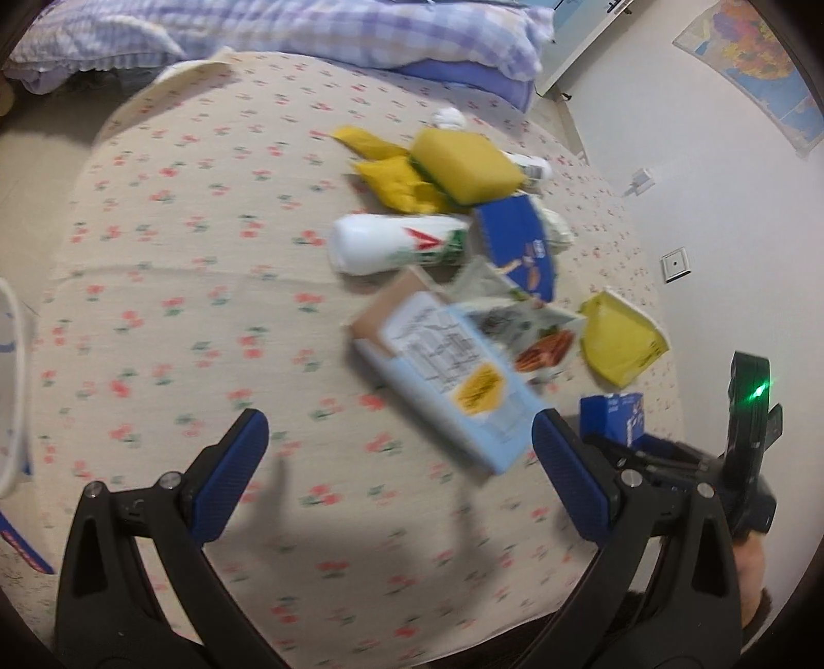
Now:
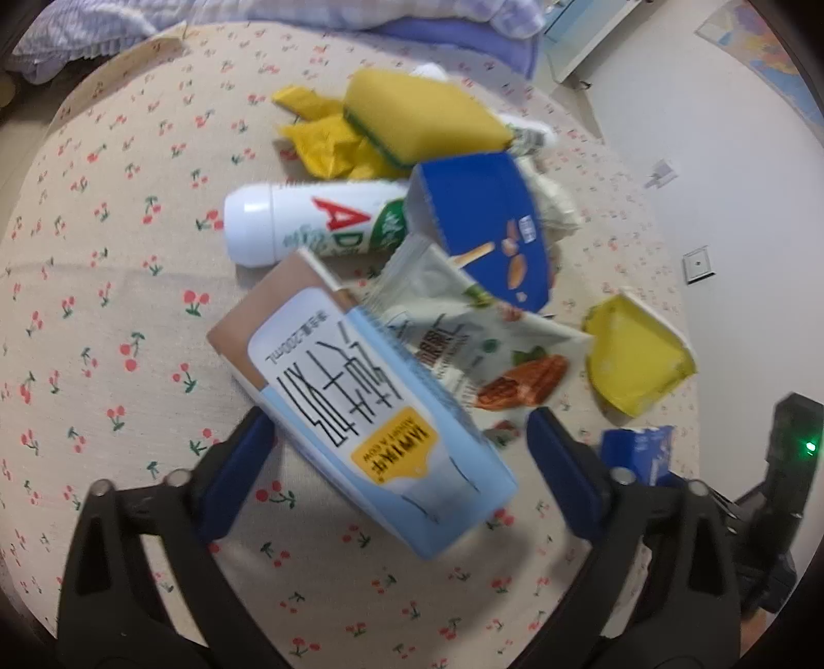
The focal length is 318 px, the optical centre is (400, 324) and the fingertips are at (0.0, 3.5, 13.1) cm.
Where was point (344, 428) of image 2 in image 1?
[446, 380]
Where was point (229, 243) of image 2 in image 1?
[347, 258]
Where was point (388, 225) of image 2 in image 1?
[452, 247]
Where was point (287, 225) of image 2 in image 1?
[388, 246]
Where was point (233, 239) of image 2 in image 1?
[349, 254]
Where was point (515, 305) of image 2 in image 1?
[540, 299]
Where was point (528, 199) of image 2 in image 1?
[539, 226]
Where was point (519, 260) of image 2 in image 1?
[534, 270]
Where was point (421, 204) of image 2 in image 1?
[477, 233]
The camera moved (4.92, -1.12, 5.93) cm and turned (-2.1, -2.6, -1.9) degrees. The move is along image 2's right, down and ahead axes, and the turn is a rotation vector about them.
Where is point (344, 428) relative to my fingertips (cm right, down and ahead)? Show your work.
Match in image 1: (446, 380)
Lens distortion: small
With the camera's turn undone = (446, 380) rotated by (2.1, 2.6, 1.9) degrees = (459, 370)
Shift in x = 459 − 344 = 115 px
Pixels from centre = 459 − 400 = 59 px
Depth = (focal length × move right − pixels from centre × move ahead) / shift = (318 × 4.92 − 59 × 5.93) / 115 = (1564.56 − 349.87) / 115 = 1214.69 / 115 = 10.6 cm
Right of the camera ≈ -1.9 cm
Down from the camera ≈ 3.6 cm
Offset = (right, down, depth) − fingertips = (-1.9, 3.6, 10.6) − (0.0, 3.5, 13.1) = (-1.9, 0.1, -2.5) cm
Between the fingers? yes
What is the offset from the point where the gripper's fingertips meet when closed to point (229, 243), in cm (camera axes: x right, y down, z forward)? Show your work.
Match in image 1: (347, 258)
Lens distortion: too large to triangulate
Estimated depth ≈ 11.4 cm
Right of the camera ≈ -7.0 cm
Down from the camera ≈ -3.3 cm
Offset = (right, down, depth) − fingertips = (-7.0, -3.3, 11.4) − (0.0, 3.5, 13.1) = (-7.0, -6.8, -1.7) cm
Between the fingers? no
